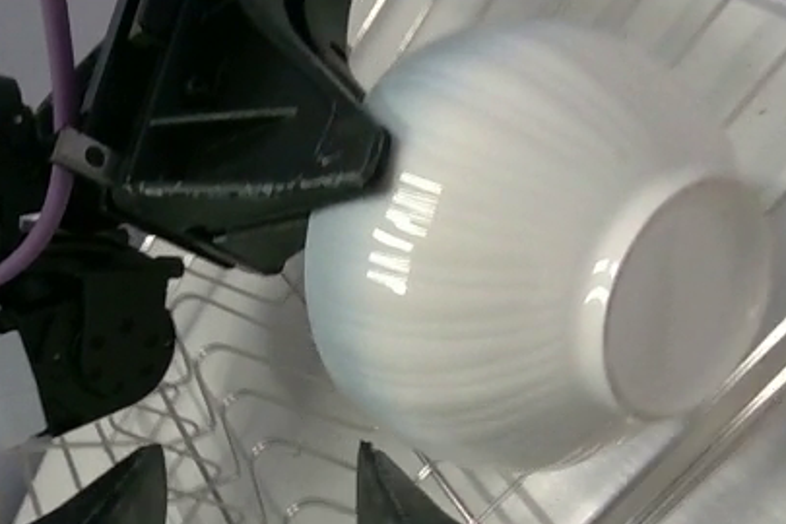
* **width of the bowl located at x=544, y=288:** 10.1 cm
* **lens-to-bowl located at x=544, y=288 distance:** 15.6 cm
